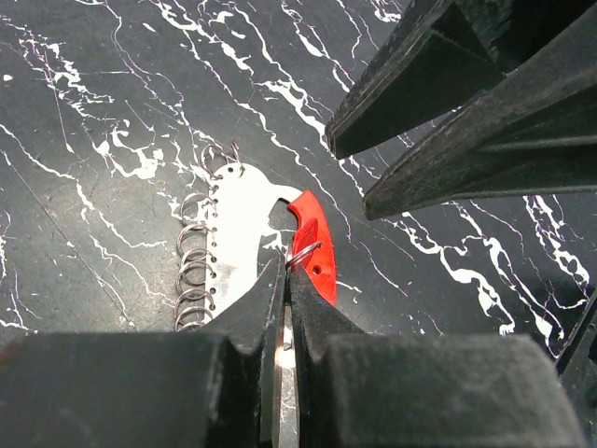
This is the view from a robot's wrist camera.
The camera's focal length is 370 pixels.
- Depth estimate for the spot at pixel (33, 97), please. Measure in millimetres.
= 232
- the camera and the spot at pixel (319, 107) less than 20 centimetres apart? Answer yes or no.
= No
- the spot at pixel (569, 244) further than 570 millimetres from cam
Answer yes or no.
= No
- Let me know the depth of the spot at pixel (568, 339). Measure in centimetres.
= 31.1
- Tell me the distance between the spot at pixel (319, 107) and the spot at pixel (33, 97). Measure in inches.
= 8.0
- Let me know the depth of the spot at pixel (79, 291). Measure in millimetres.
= 207
